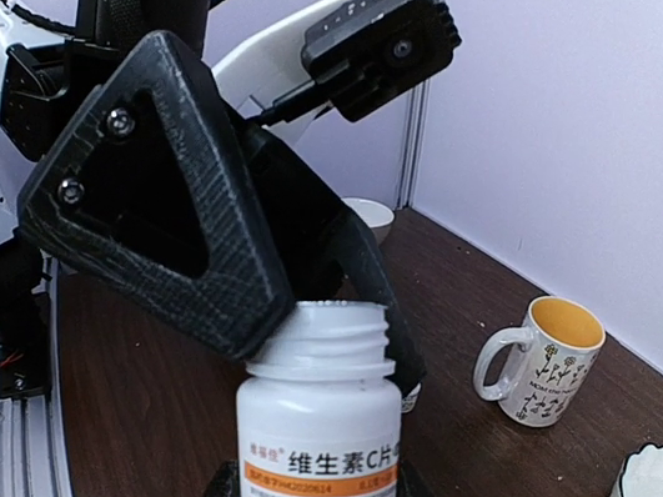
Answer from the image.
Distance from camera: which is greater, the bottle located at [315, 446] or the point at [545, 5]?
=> the point at [545, 5]
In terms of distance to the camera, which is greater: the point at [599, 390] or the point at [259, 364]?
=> the point at [599, 390]
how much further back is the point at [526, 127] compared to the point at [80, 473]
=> 356 mm
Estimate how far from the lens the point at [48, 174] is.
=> 88 mm
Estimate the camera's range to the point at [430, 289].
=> 631 mm
